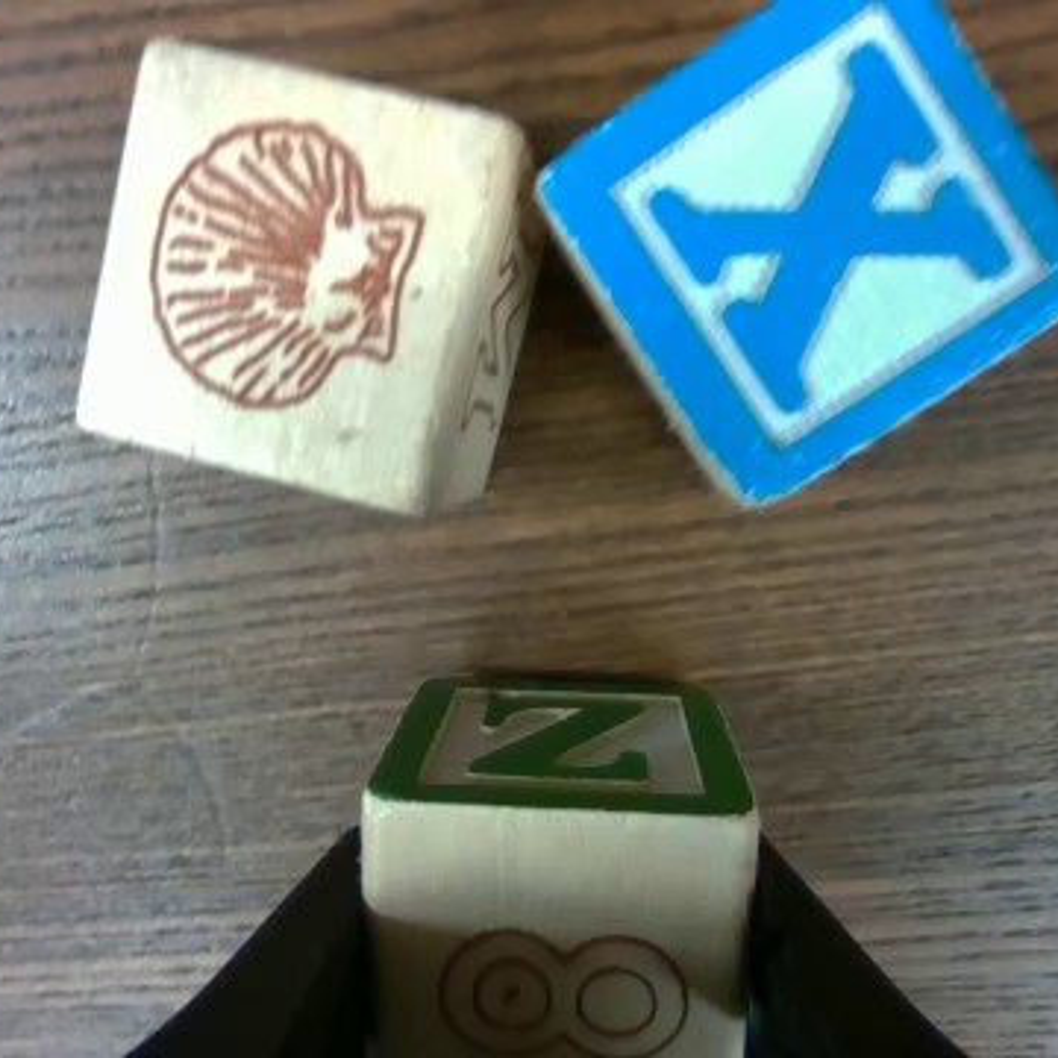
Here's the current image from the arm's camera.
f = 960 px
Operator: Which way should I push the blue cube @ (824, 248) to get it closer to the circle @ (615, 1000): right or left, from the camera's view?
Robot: left
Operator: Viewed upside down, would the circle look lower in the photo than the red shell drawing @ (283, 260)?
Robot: no
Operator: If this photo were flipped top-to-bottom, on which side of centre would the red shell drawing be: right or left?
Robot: left
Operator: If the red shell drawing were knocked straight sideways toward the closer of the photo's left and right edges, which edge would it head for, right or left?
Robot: left
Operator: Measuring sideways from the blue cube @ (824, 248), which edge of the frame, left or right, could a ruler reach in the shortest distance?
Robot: right
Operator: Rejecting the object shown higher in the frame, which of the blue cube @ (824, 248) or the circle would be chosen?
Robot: the circle
